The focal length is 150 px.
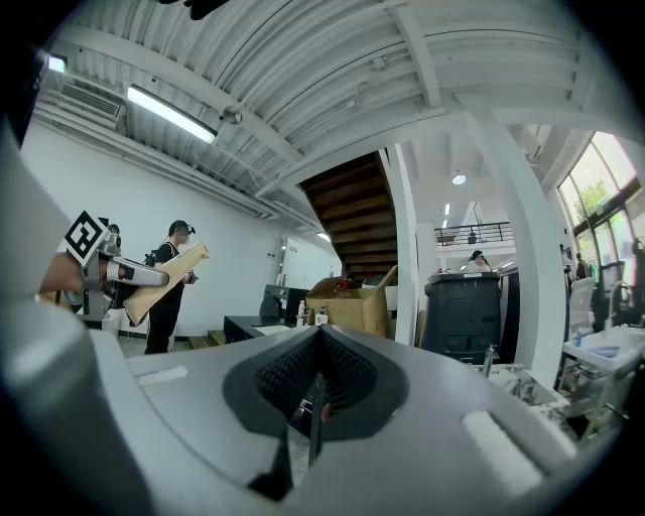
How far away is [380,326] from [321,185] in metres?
2.004

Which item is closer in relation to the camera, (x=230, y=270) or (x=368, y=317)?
(x=368, y=317)

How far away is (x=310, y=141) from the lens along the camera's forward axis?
5.473 feet

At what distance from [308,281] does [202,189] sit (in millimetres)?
3147

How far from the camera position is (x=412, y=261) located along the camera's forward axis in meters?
1.121

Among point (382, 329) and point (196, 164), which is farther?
point (196, 164)

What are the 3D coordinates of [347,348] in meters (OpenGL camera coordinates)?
(0.014, -0.054, -0.078)

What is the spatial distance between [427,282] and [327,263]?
370.4 centimetres

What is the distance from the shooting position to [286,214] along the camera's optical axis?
3.017 meters

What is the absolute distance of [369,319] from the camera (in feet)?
3.033

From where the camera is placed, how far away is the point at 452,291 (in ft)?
2.837

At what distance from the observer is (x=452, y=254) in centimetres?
468.4

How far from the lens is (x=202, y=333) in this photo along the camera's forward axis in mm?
2010

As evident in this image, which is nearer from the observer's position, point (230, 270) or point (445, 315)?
point (445, 315)

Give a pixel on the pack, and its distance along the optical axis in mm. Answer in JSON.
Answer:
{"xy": [181, 267], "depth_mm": 222}

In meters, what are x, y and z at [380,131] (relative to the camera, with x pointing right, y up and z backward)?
(0.556, 1.192, -1.202)

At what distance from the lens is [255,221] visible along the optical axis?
3041mm

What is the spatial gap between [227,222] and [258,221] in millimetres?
680
